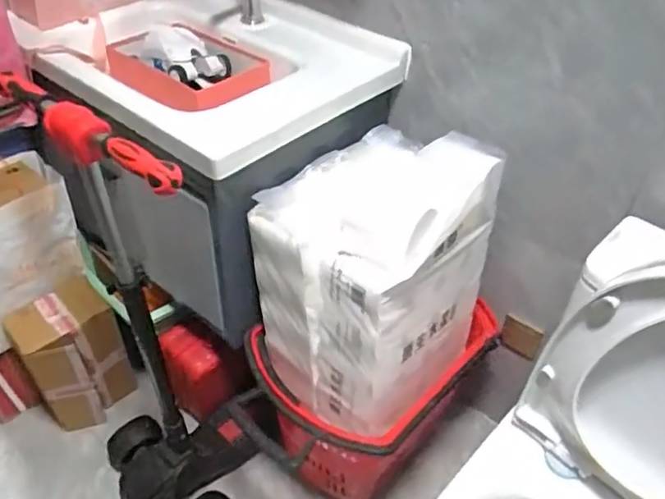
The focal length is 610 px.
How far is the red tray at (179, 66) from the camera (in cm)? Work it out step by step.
Edges: (113, 43), (250, 92)
Physical span ~ 28.4 cm
Span in pixels = sqrt((250 - 113)**2 + (92 - 43)**2) = 145 px
Distance from the camera = focal length * physical span / span in pixels = 610 * 28.4 / 145 = 119.5 cm
